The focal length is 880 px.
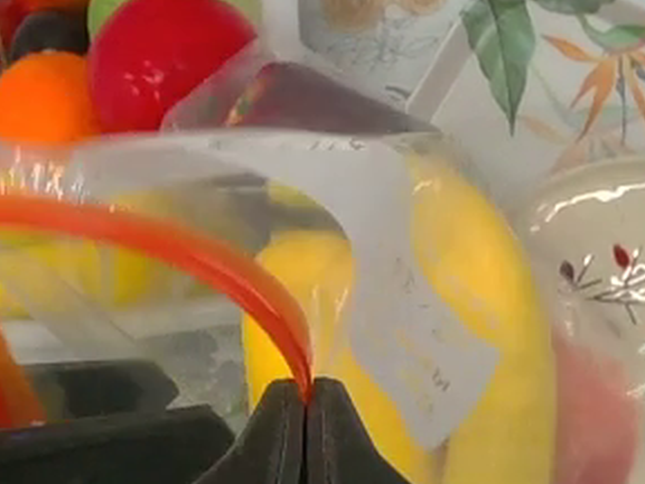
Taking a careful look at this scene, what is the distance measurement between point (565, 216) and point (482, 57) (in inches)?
3.83

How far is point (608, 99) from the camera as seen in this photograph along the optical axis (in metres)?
0.43

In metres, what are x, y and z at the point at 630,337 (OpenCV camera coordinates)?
(0.143, 0.044, 0.408)

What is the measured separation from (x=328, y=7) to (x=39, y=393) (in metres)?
0.35

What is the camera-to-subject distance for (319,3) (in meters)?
0.51

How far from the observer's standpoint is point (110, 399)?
0.22m

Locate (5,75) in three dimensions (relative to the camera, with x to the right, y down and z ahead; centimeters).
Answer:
(-15.3, -8.0, 42.6)

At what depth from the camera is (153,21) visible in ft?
1.19

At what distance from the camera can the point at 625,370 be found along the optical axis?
1.335 feet

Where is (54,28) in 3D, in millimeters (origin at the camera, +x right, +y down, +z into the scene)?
(-144, -115, 478)

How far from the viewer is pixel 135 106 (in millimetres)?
360

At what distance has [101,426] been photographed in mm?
188

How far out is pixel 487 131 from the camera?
0.46 meters

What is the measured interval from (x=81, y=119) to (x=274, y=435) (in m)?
0.32

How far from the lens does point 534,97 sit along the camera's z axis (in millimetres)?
449

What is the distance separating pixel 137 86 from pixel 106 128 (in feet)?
0.10

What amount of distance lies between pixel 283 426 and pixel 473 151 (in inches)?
14.18

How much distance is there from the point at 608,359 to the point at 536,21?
17.5 centimetres
